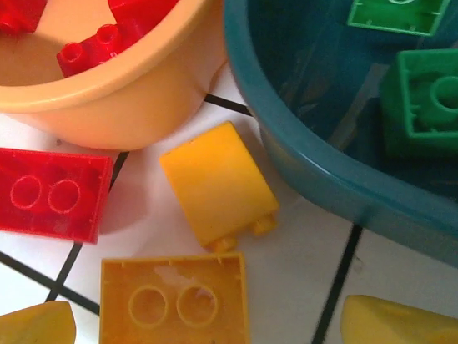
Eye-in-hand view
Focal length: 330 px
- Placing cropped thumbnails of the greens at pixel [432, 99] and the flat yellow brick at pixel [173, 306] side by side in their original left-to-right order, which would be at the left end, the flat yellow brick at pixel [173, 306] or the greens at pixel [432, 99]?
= the flat yellow brick
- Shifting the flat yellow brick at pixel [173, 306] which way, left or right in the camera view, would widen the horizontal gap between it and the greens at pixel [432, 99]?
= left
